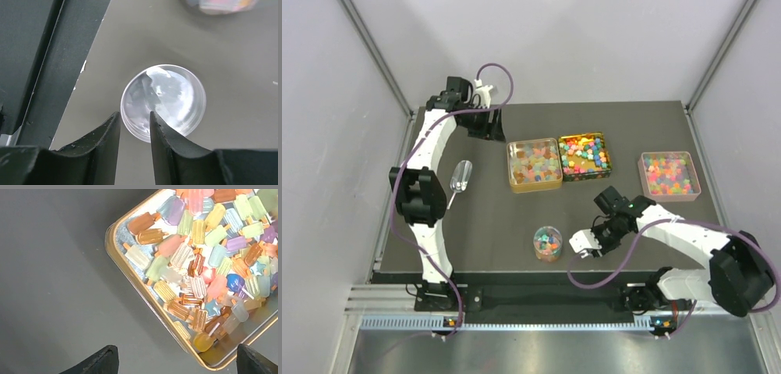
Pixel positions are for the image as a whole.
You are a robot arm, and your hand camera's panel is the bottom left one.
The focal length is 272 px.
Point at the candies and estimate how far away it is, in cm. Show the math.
Location: (213, 254)
Edges: (212, 267), (223, 245)
Apparent span = √((223 - 212)² + (267 - 245)²) = 25 px
Actual span ≈ 2.8 cm
Depth = focal length · actual span / apparent span = 272 · 2.8 / 25 = 30.5 cm
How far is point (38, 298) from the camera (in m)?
0.27
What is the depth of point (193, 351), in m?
0.28
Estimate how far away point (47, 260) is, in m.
0.26
